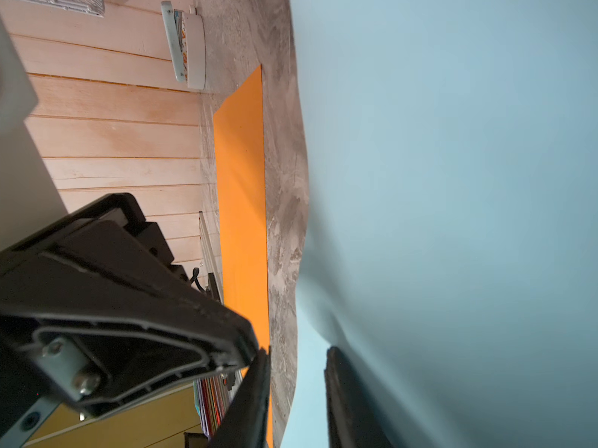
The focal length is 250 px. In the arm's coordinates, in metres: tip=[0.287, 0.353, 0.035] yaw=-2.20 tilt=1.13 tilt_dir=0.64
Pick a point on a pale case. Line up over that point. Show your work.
Pale case: at (195, 48)
Spot straight below the gripper: (343, 348)
Offset right in the image: about -0.334 m
Offset up in the image: about 0.218 m
Image right, in the arm's axes = (cos(yaw), sin(yaw)) = (cos(-2.20), sin(-2.20)) = (-0.589, -0.808)
Image up, in the arm's axes = (-sin(yaw), cos(yaw)) = (0.808, -0.589)
Move = offset right * image right + offset up * image up = -0.334 * (-0.589, -0.808) + 0.218 * (0.808, -0.589) = (0.373, 0.141) m
New position = tip + move = (0.287, 0.353) + (0.373, 0.141) = (0.660, 0.494) m
Length of the move = sqrt(0.373^2 + 0.141^2) = 0.399 m
Lined up before moving (within 0.02 m)? 0.399 >= 0.02, so no
